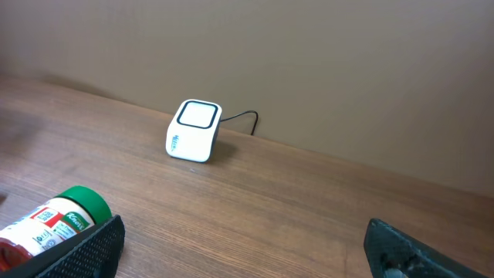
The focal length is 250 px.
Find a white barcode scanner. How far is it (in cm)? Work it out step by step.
Pixel: (194, 124)
Opposite edges: (170, 125), (216, 134)
Apparent size = √((216 − 170)² + (134 − 125)²) = 47 px
Actual size ≈ 9.2 cm
Distance = focal length × actual size ÷ apparent size = 250 × 9.2 ÷ 47 = 48.9 cm
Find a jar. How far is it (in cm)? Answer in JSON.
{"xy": [78, 209], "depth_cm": 25.8}
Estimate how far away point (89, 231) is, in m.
0.078
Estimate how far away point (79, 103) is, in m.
0.669
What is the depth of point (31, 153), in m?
0.436
